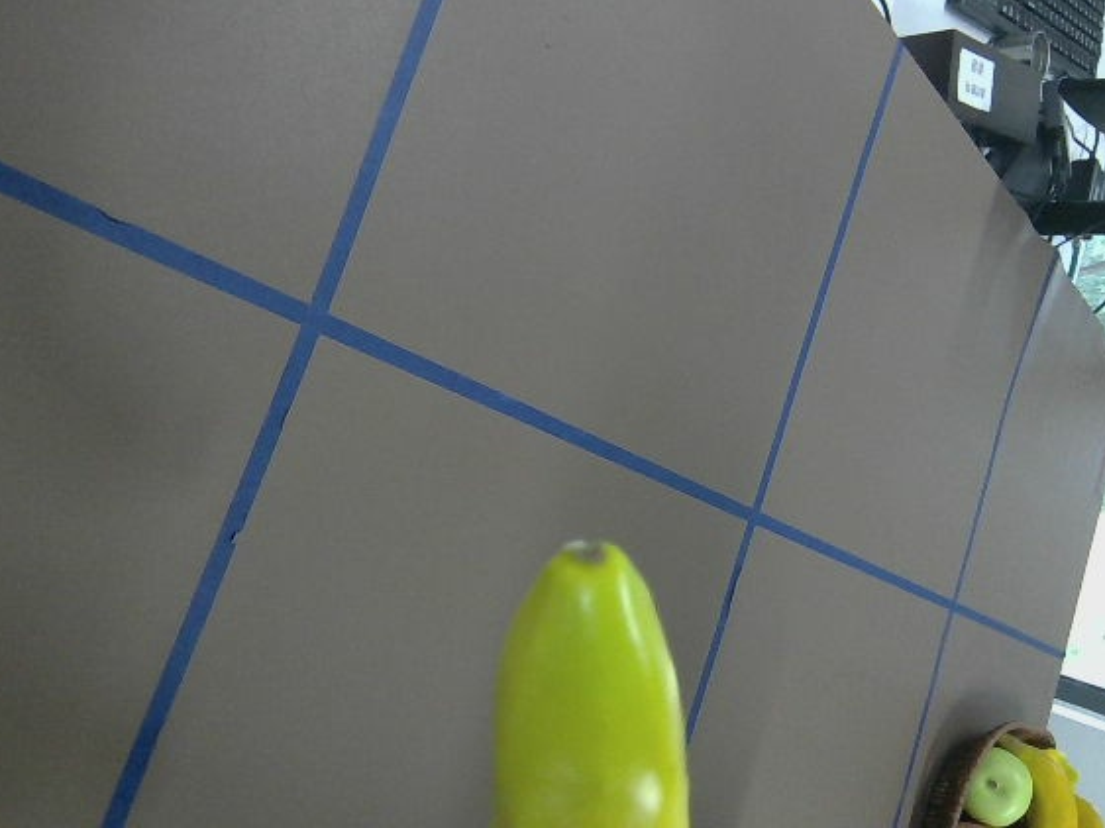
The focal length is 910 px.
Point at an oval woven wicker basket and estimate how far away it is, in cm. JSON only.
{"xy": [945, 799], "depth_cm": 92.8}
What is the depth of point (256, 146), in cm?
38.8
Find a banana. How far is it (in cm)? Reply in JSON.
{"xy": [587, 715], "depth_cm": 14.5}
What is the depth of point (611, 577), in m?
0.152
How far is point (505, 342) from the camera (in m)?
0.493
